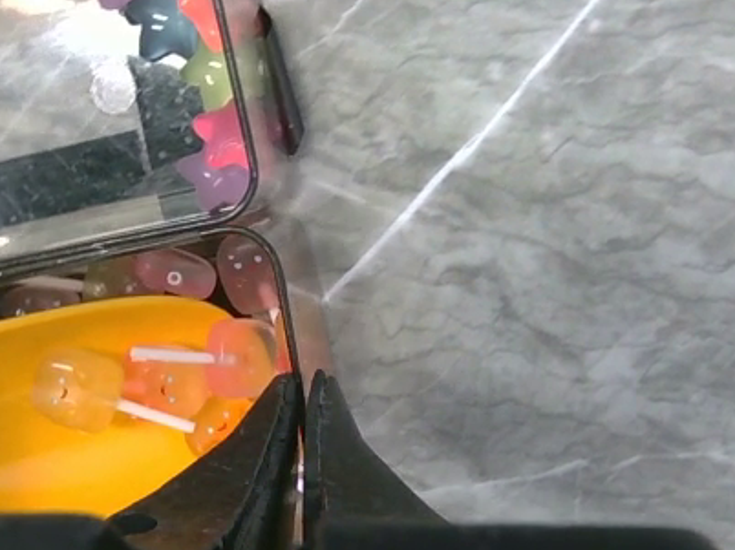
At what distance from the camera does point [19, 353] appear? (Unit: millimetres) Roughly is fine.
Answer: 166 mm
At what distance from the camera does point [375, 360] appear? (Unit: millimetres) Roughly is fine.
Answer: 199 mm
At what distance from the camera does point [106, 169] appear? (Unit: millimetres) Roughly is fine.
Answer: 190 mm
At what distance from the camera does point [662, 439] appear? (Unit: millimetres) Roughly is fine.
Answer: 201 mm
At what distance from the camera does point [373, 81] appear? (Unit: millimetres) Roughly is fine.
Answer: 188 mm
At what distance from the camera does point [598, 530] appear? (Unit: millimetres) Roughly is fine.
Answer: 34 mm
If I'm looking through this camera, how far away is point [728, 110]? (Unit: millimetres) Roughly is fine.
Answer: 188 mm
